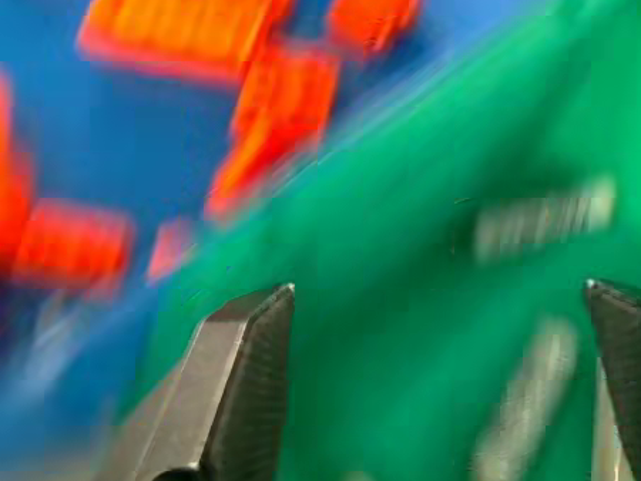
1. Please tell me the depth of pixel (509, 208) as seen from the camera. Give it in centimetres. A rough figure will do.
Roughly 21 centimetres.
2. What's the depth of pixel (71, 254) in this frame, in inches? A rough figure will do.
About 7 inches.
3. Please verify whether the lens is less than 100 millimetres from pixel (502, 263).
No.
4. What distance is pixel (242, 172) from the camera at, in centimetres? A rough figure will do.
Its depth is about 20 centimetres.
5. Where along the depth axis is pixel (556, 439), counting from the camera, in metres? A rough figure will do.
0.18 metres or so.
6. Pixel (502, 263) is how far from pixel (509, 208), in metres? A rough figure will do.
Somewhere around 0.02 metres.
